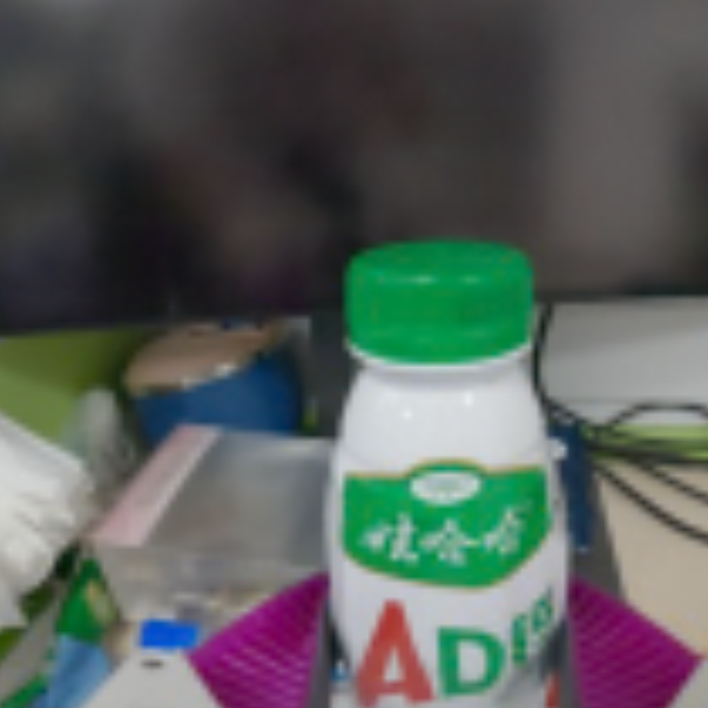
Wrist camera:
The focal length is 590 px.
**Let me know whether the green cap is farther from the camera than 0.15 m. Reply YES or NO.**
NO.

**Out of the surface at [677, 327] and the dark monitor @ [360, 50], which is closer in?**
The dark monitor @ [360, 50].

**dist the surface at [596, 407] to the surface at [664, 266]? In m, please.**
They're about 0.157 m apart.

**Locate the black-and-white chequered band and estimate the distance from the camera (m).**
There isn't a black-and-white chequered band in this view.

**Quick check: how far is the white bottle @ [441, 603] from the surface at [327, 23]? In m, please.**
The distance is about 0.273 m.

